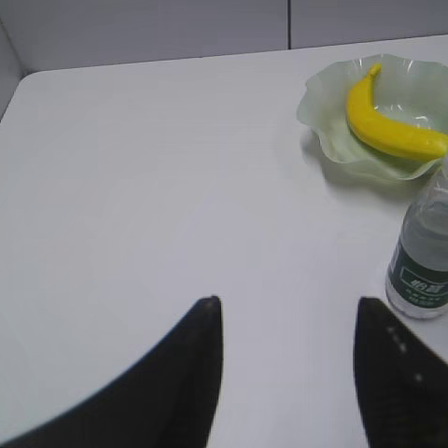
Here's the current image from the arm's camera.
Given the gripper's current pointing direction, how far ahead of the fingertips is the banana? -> 15.0 in
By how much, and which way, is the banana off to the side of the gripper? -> right by 4.9 in
